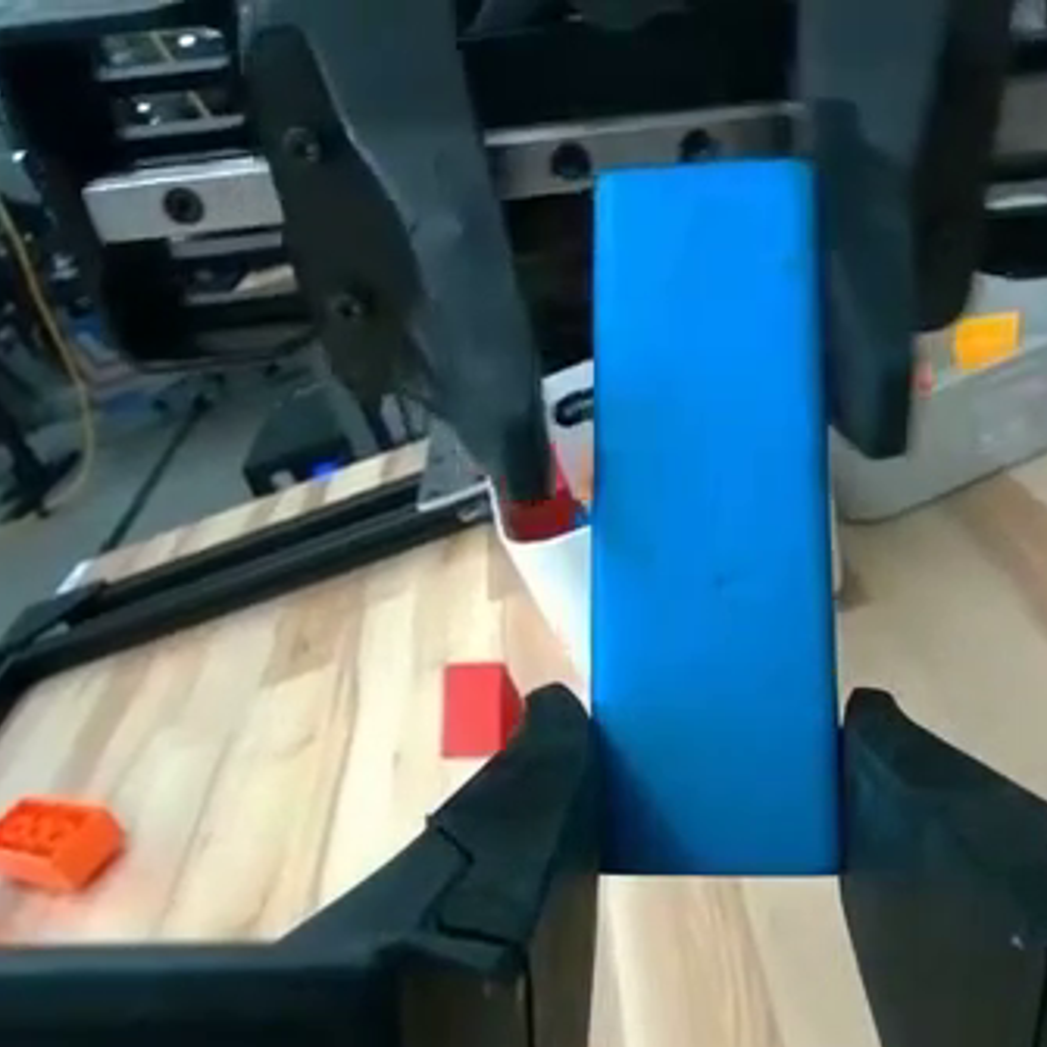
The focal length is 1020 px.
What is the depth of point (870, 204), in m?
0.114
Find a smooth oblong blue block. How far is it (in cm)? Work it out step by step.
Pixel: (714, 611)
Opposite edges: (699, 166), (718, 872)
Apparent size = √((718 − 699)² + (872 − 166)²) = 706 px
Actual size ≈ 7.6 cm
Distance from the camera = focal length × actual size ÷ apparent size = 1020 × 7.6 ÷ 706 = 11.0 cm
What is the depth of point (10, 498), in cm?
430.4
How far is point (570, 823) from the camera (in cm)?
7.6
